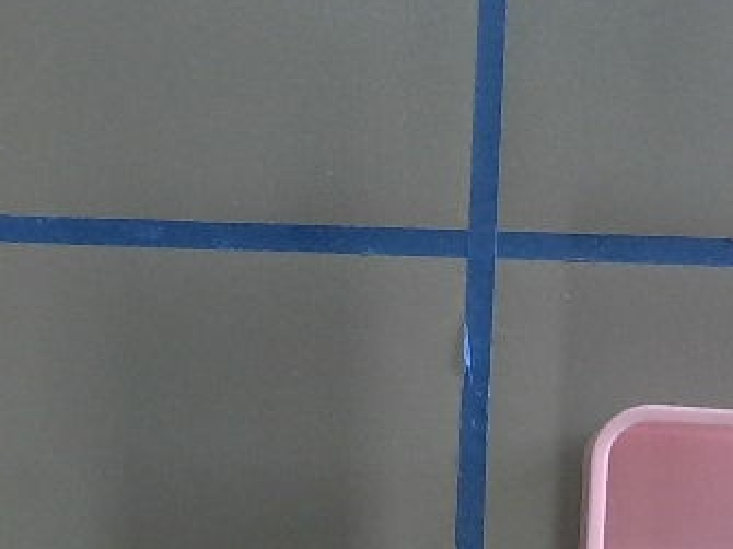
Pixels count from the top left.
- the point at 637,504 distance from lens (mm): 347
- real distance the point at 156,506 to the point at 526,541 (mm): 134
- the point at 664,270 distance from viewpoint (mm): 356
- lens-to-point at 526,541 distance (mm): 353
